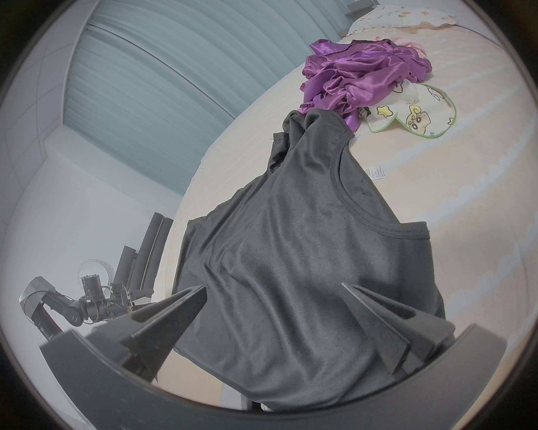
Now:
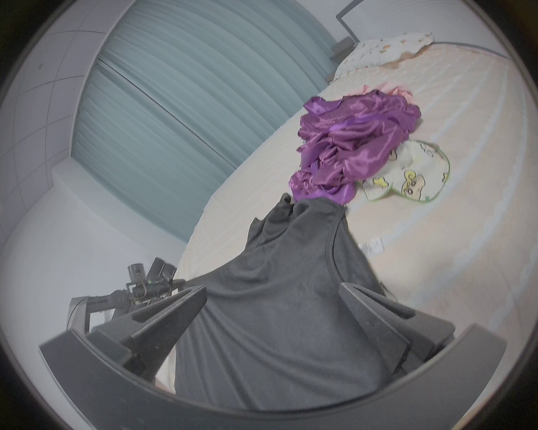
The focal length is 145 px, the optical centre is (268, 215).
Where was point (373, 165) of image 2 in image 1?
[378, 90]
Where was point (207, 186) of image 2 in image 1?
[205, 139]
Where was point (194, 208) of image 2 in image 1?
[191, 162]
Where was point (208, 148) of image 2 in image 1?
[206, 98]
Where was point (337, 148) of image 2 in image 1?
[342, 77]
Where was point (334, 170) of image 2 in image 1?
[337, 95]
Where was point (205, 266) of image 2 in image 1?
[201, 210]
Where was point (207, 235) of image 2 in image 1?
[204, 182]
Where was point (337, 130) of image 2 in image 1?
[342, 61]
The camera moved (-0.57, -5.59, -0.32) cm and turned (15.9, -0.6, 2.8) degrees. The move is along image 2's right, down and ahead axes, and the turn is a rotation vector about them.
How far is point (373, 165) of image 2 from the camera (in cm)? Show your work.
In image 1: (378, 90)
Lens distortion: too large to triangulate
Estimated depth ≈ 15.1 cm
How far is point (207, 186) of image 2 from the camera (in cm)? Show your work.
In image 1: (205, 139)
Lens distortion: too large to triangulate
Estimated depth ≈ 171.3 cm
